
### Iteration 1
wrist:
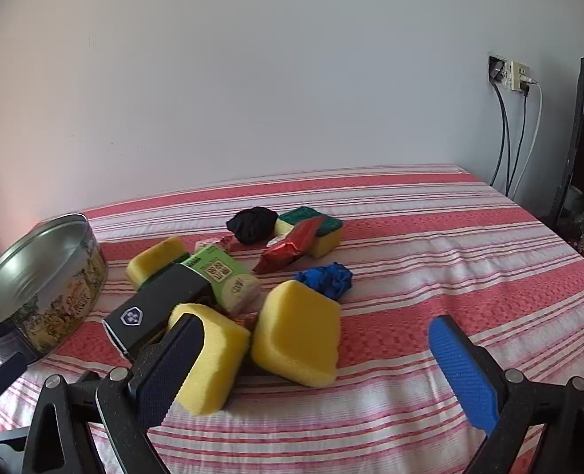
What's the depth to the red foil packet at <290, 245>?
25 centimeters

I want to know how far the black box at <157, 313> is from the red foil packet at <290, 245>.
13 centimeters


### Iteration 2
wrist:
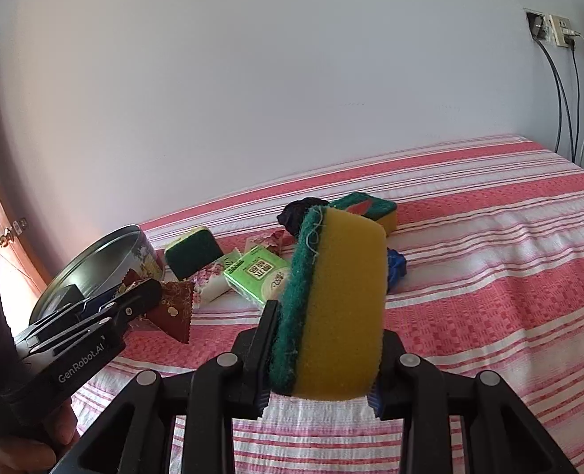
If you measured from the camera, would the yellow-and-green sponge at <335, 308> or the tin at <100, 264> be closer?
The yellow-and-green sponge

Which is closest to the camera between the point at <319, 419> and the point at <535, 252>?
The point at <319, 419>

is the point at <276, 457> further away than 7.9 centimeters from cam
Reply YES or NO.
YES

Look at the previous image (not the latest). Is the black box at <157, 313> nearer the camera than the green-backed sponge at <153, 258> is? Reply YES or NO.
YES

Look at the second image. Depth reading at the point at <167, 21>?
38 centimeters


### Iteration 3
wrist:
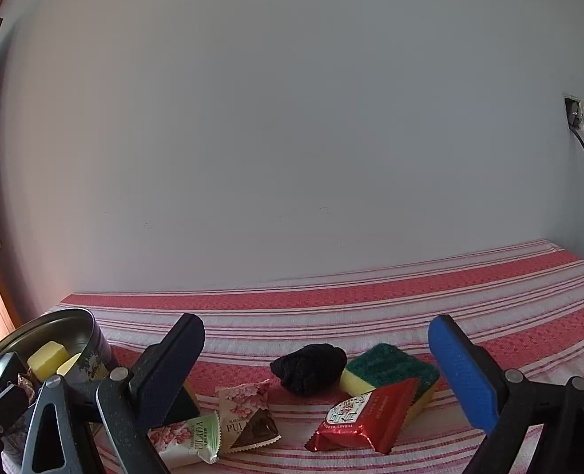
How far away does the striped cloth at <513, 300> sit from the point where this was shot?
24 centimeters

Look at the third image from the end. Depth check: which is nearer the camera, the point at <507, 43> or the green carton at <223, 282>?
The green carton at <223, 282>

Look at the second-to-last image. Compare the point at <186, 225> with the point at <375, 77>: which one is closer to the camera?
The point at <375, 77>


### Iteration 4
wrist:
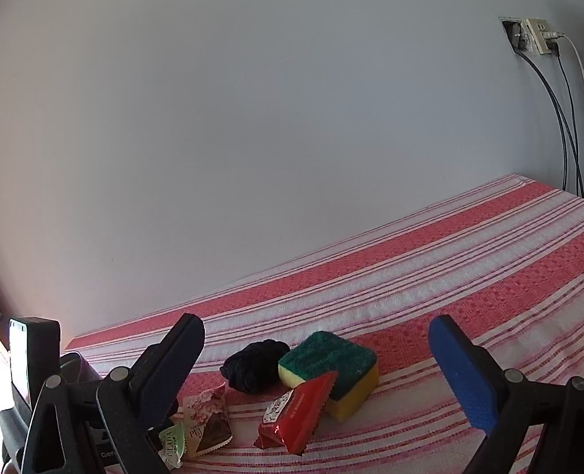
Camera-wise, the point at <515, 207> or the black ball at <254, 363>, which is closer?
The black ball at <254, 363>


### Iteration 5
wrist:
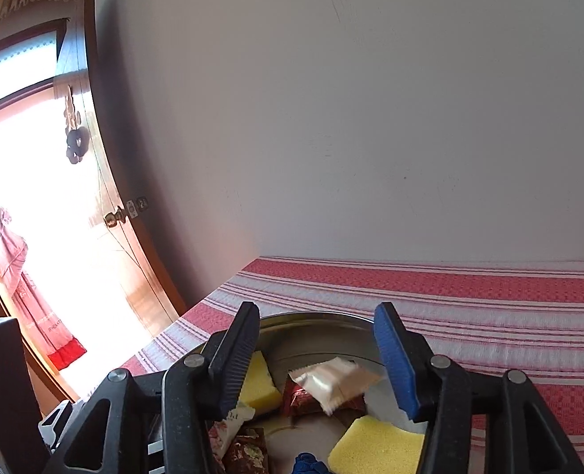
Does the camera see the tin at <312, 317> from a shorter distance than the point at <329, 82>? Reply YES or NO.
YES

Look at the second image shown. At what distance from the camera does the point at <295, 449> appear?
12 centimeters


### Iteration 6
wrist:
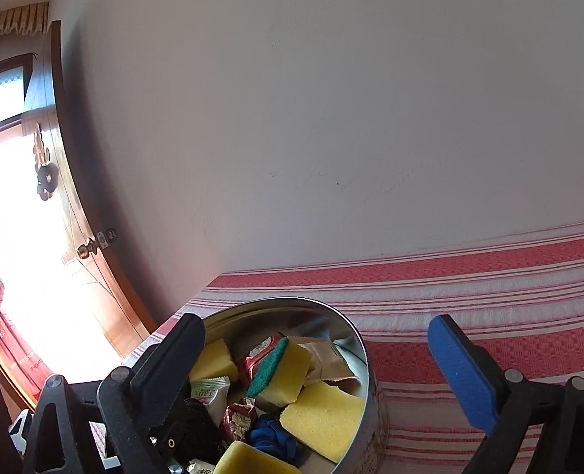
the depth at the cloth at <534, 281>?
21 centimeters

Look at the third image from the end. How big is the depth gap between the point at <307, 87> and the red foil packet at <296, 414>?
22 centimeters

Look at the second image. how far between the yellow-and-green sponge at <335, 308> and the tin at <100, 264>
50 centimeters

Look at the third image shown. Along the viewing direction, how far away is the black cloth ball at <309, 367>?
20 centimeters

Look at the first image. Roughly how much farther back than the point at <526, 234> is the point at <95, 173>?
21 centimeters

